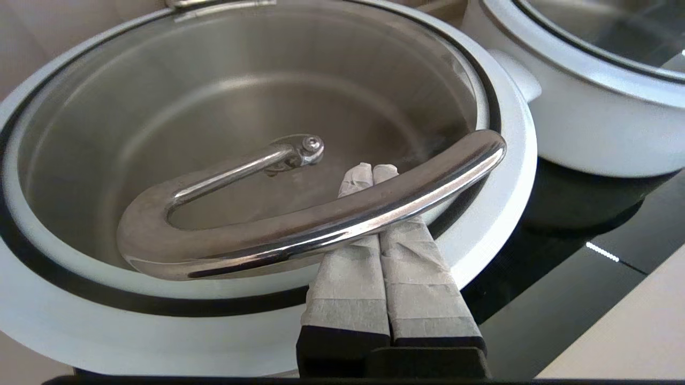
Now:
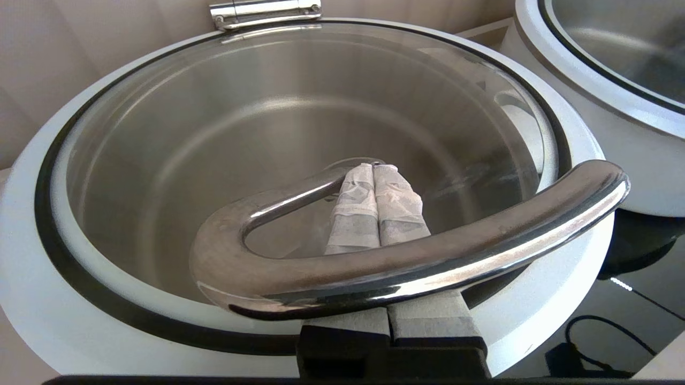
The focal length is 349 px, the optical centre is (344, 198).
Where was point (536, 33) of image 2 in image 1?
[495, 0]
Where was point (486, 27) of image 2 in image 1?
[455, 0]
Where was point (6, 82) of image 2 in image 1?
out of view
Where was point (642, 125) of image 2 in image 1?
[596, 86]
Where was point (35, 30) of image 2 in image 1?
out of view
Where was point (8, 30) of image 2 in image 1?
out of view
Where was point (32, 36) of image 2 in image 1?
out of view
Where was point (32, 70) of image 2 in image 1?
out of view
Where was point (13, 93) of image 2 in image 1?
out of view
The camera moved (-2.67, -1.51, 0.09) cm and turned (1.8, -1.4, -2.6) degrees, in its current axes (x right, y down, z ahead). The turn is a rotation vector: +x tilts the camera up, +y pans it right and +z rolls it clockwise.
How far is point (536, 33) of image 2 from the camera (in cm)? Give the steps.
Match in image 1: (495, 0)
Lens distortion: small
Corrected for the turn = (495, 0) rotated by (-1.8, 1.4, 2.6) degrees = (511, 19)
Shift in x = 511 − 536 = -25 px
Pixels from centre = 511 − 344 = 167 px
Depth = (focal length × move right − pixels from centre × move ahead) / shift = (349 × (-2.67) − 167 × 0.09) / (-25) = (-931.83 − 15.03) / (-25) = -946.86 / (-25) = 37.9 cm
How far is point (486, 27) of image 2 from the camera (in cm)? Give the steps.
Match in image 1: (455, 0)
Lens distortion: small
Corrected for the turn = (455, 0) rotated by (-1.8, 1.4, 2.6) degrees = (471, 18)
Shift in x = 471 − 486 = -15 px
Pixels from centre = 471 − 344 = 127 px
Depth = (focal length × move right − pixels from centre × move ahead) / shift = (349 × (-2.67) − 127 × 0.09) / (-15) = (-931.83 − 11.43) / (-15) = -943.26 / (-15) = 62.9 cm
